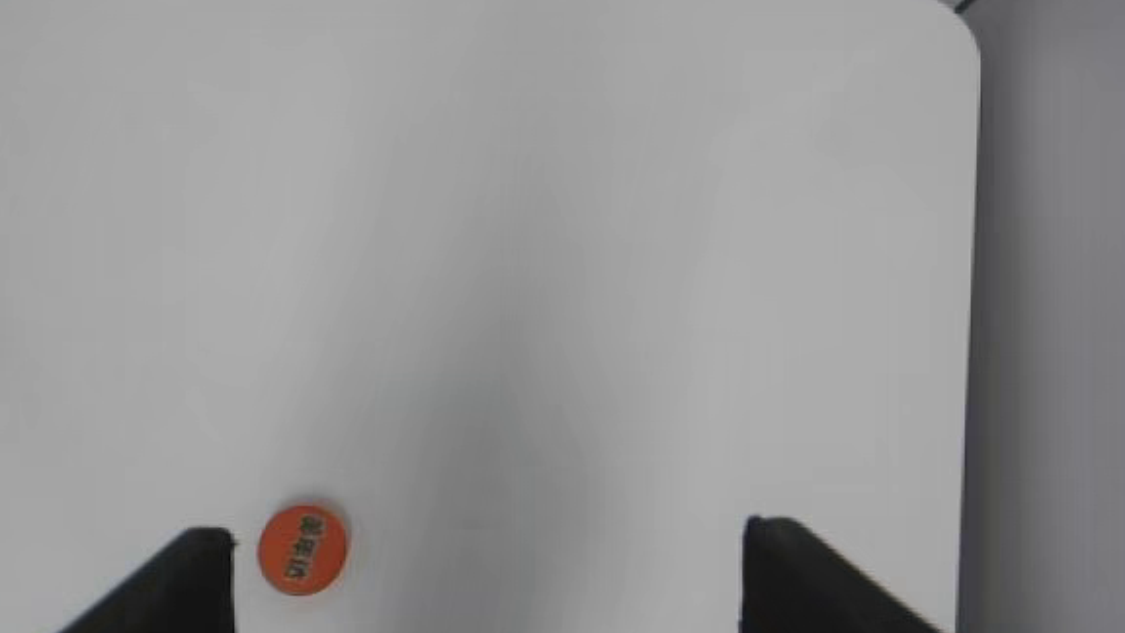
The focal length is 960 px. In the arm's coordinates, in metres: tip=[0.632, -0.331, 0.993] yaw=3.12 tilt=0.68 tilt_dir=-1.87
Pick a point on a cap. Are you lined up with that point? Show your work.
Cap: pixel (303, 546)
Going straight down, the gripper lands at: (353, 612)
Gap right in the picture: about -0.016 m
Gap up in the picture: about 0.021 m
Picture right, in the arm's axes = (cos(yaw), sin(yaw)) = (cos(3.12), sin(3.12)) = (-1.000, 0.022)
Picture up, in the arm's axes = (-sin(yaw), cos(yaw)) = (-0.022, -1.000)
Move = gap right * picture right + gap up * picture up = -0.016 * (-1.000, 0.022) + 0.021 * (-0.022, -1.000) = (0.016, -0.021) m
New position = tip + move = (0.632, -0.331) + (0.016, -0.021) = (0.648, -0.352) m
Length of the move = sqrt(0.016^2 + (-0.021)^2) = 0.026 m
Lined up (within 0.02 m)? 0.026 >= 0.02, so no
